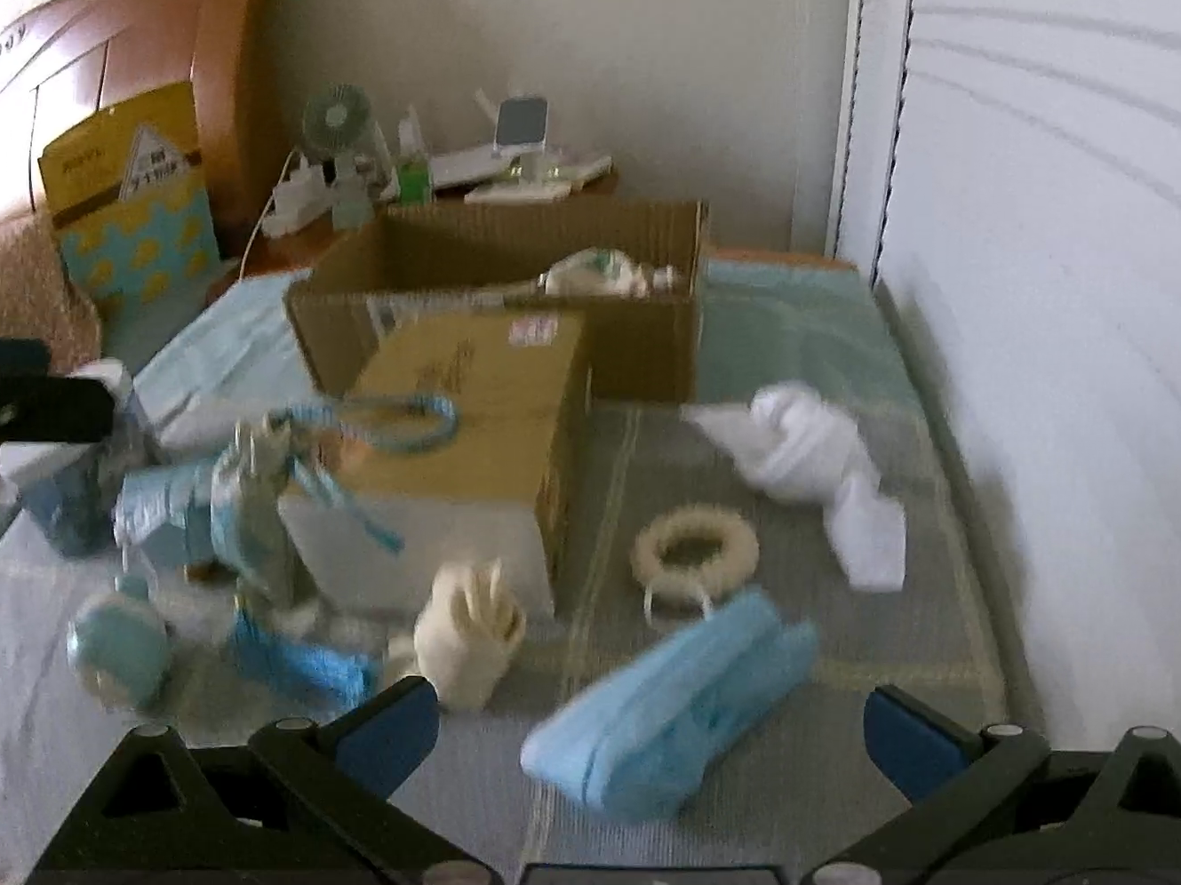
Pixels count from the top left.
[request] Width across the blue cloth at (x=634, y=745), please. Give it in inches.
[reply] My estimate is 1.4 inches.
[request] Is it the cream scrunchie at (x=703, y=584) or the blue cloth at (x=634, y=745) that's farther from the camera?
[reply] The cream scrunchie.
